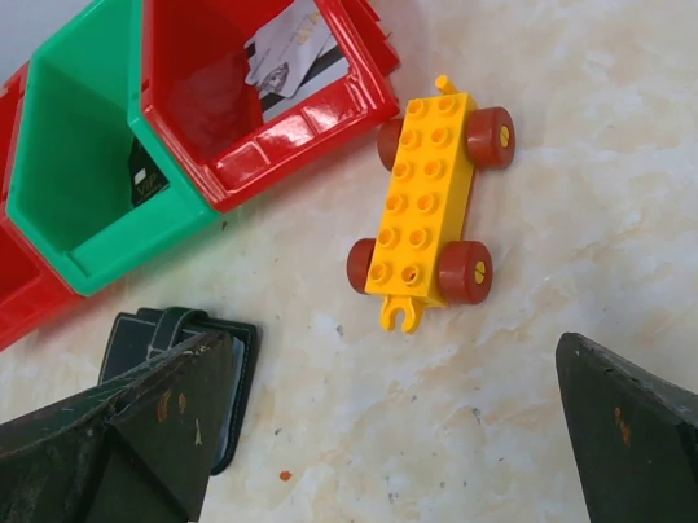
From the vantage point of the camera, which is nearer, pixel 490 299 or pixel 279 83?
pixel 490 299

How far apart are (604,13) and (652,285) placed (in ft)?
0.44

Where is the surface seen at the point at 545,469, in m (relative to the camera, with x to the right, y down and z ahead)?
(0.074, 0.079, 0.204)

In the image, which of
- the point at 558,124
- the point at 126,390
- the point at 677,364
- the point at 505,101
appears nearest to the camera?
the point at 126,390

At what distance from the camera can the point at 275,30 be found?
1.282 ft

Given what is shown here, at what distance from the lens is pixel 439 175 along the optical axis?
0.24 m

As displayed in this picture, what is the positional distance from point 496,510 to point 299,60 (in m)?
0.28

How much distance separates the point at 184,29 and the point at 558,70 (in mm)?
230

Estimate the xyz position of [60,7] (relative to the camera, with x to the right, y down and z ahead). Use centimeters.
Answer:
(-27.9, -24.7, 57.3)

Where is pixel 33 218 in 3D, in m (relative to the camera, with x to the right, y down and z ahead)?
(-0.191, -0.026, 0.359)

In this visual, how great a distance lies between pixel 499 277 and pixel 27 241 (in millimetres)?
289

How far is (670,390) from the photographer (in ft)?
0.32

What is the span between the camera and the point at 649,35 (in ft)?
0.77

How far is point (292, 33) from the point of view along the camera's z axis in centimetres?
37.6

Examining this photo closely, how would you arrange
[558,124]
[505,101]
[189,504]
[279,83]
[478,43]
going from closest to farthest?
1. [189,504]
2. [558,124]
3. [505,101]
4. [478,43]
5. [279,83]

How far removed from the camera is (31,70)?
41.2cm

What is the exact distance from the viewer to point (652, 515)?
3.47 inches

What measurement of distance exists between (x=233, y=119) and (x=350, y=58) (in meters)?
0.12

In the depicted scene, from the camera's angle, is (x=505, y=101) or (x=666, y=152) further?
(x=505, y=101)

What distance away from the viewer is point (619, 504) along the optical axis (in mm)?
101

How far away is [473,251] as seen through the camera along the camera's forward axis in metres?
0.23

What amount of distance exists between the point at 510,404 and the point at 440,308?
5.4 centimetres

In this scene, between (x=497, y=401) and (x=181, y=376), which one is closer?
(x=181, y=376)
